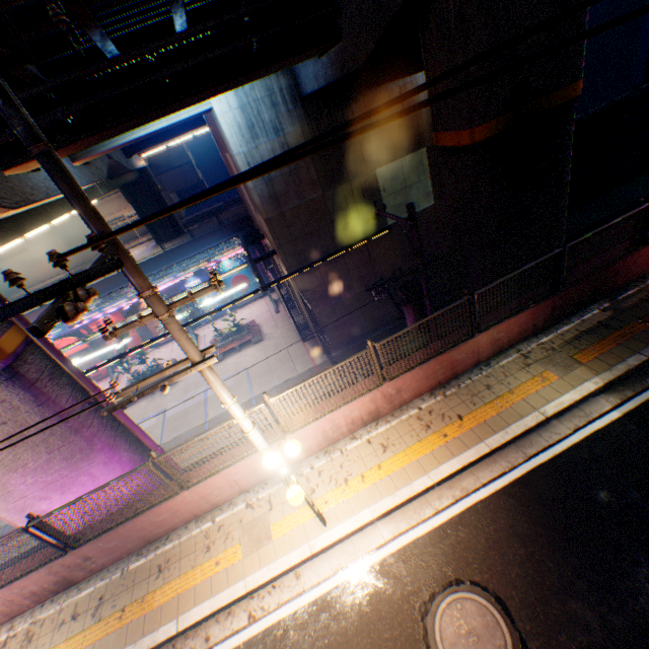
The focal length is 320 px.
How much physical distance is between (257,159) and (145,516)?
1384 cm

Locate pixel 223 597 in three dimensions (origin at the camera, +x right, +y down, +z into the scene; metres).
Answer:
(-1.91, 5.17, 6.14)

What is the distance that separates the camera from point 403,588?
218 inches

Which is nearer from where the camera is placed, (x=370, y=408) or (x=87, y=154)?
(x=370, y=408)

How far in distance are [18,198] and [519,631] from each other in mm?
13438

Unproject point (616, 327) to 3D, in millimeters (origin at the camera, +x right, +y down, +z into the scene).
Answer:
(7188, 62, 8000)

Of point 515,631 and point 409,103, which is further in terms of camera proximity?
point 409,103

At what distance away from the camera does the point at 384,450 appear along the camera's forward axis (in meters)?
7.43

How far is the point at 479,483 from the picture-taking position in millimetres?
6434

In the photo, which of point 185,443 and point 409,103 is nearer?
point 185,443

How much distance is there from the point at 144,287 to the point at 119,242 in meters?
0.61

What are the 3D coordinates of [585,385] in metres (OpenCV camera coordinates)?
(5.70, 1.34, 7.08)

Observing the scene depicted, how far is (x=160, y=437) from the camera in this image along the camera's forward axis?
19.6 meters

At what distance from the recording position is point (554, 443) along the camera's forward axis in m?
6.56

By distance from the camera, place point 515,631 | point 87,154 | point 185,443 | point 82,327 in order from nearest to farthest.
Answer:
point 515,631 → point 185,443 → point 87,154 → point 82,327

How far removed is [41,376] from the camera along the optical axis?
7004 mm

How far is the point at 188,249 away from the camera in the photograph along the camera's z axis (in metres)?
26.5

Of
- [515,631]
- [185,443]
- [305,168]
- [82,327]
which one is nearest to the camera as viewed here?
[515,631]

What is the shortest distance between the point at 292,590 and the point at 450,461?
154 inches

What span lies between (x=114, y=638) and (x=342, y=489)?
16.7 ft

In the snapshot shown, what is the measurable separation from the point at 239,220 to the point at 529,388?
24720 millimetres

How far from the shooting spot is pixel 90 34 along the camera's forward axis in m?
6.50

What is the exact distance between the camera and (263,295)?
30.3 m
